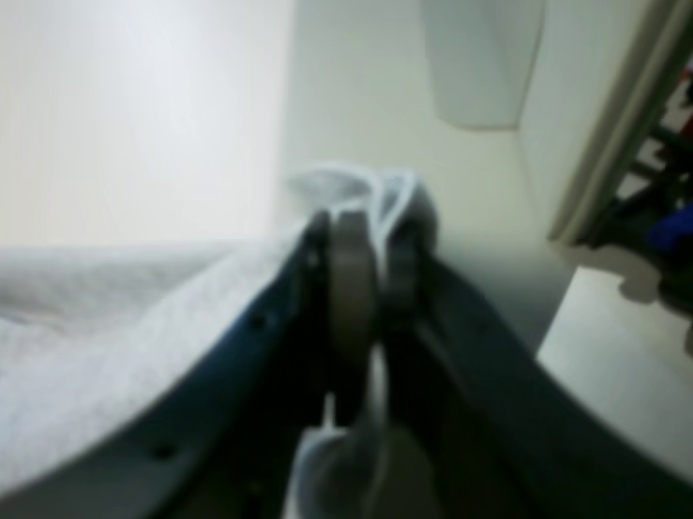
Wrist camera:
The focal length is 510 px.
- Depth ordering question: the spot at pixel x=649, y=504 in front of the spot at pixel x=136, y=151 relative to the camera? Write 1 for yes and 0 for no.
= 1
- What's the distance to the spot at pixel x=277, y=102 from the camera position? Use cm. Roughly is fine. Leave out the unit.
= 41
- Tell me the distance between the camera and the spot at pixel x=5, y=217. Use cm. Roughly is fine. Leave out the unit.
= 35
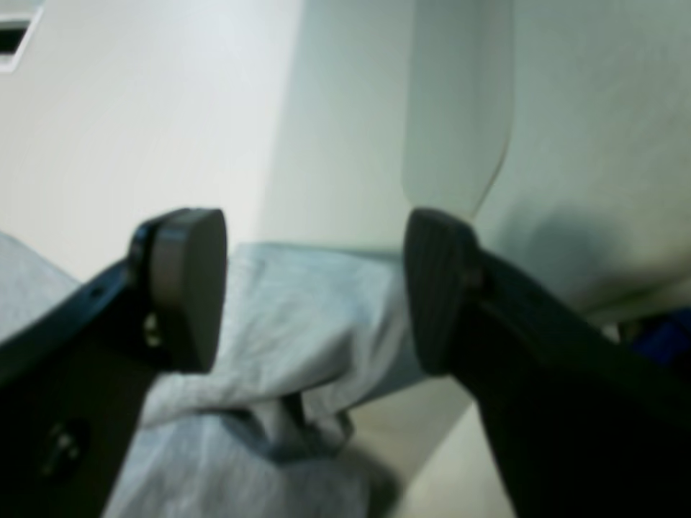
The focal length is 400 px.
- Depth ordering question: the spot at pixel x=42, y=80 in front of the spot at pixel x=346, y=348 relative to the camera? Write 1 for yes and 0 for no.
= 0
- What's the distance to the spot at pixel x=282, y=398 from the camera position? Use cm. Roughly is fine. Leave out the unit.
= 29
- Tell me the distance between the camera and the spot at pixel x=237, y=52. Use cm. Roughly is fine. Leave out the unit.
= 39
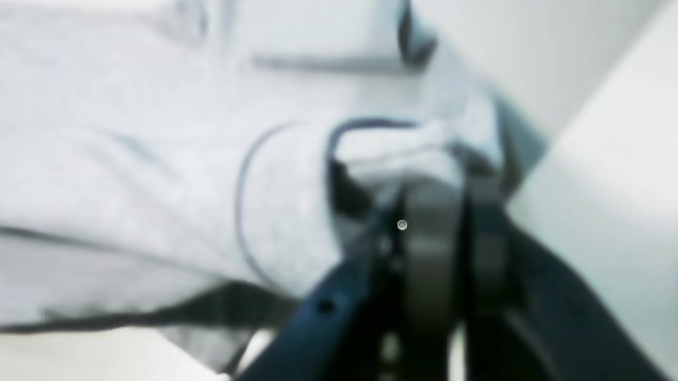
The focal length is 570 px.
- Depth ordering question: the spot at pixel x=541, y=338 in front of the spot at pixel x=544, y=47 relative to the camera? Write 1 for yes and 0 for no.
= 1
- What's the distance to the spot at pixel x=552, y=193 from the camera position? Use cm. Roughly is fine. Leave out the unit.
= 31
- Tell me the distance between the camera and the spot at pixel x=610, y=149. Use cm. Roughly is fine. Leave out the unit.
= 30
